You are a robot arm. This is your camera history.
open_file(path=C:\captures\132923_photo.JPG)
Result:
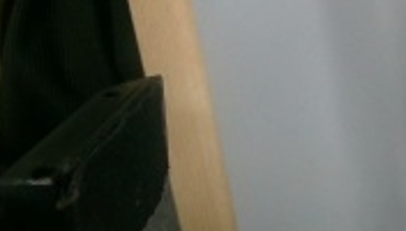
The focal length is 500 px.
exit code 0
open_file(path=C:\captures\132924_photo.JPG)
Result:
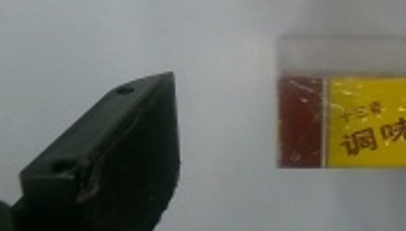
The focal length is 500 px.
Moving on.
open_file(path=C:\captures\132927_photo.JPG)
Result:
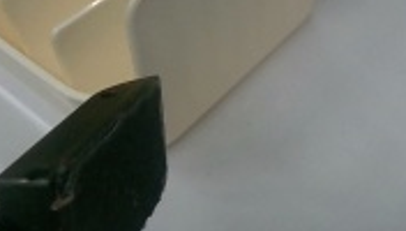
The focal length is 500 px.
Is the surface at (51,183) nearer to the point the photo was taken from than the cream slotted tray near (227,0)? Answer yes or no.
yes
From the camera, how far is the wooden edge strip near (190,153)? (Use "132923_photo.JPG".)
21.0 centimeters.
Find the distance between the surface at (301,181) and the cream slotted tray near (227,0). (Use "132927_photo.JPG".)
Looks like 8.0 centimeters.
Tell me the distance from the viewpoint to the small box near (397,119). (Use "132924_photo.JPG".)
Depth: 11.6 centimeters.
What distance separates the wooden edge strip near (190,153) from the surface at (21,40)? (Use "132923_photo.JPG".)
Roughly 12.6 centimeters.
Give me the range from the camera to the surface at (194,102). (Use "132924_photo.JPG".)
Roughly 24.8 centimeters.
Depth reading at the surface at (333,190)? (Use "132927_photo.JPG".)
The depth is 20.3 centimeters.
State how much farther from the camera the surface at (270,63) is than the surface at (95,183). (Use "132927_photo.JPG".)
I'd say 17.3 centimeters.
